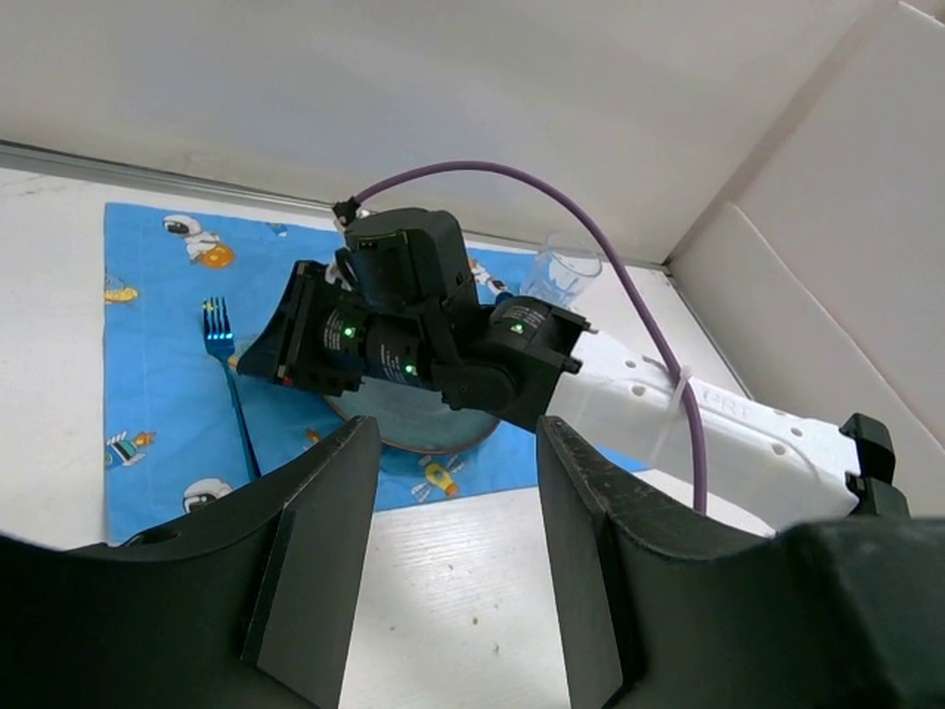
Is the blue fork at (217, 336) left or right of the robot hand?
left
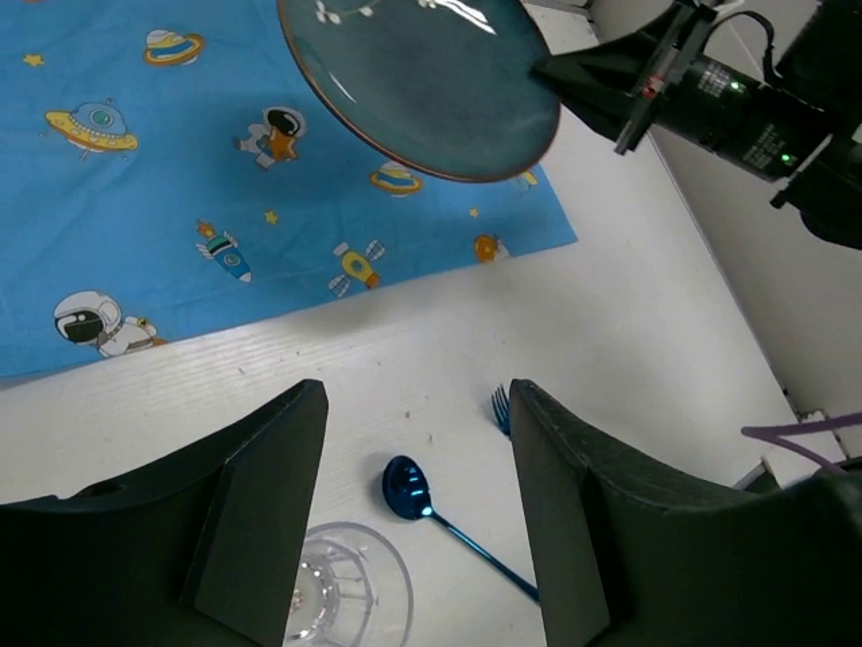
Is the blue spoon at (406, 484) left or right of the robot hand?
left
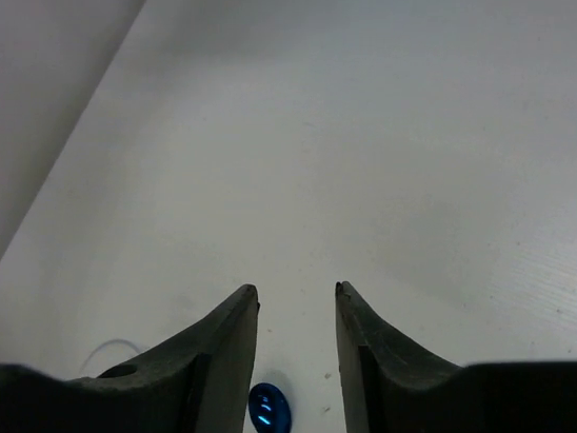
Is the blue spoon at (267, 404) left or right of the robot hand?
left
